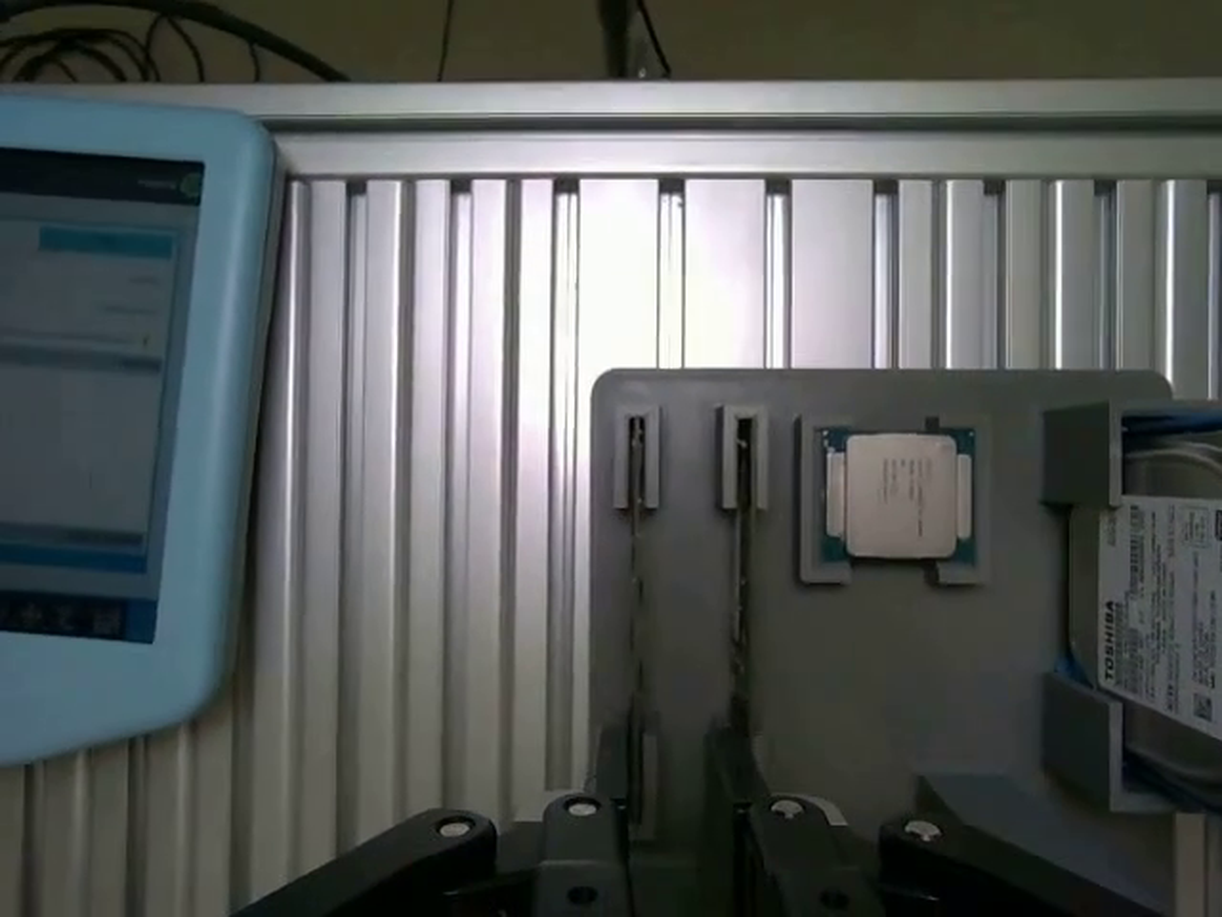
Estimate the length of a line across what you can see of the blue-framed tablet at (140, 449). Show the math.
Real span: about 21.2 cm
Opposite edges: (140, 106), (140, 732)
Span in the image = 732 - 106 = 626 px
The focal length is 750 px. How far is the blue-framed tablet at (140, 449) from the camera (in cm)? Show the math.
Depth = focal length * real span / span in the image = 750 * 21.2 / 626 = 25.4 cm
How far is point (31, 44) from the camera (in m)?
1.17
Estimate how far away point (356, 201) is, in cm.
29.0
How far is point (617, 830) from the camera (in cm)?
9.5
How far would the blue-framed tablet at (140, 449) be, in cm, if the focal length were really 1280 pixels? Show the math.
Depth = focal length * real span / span in the image = 1280 * 21.2 / 626 = 43.3 cm
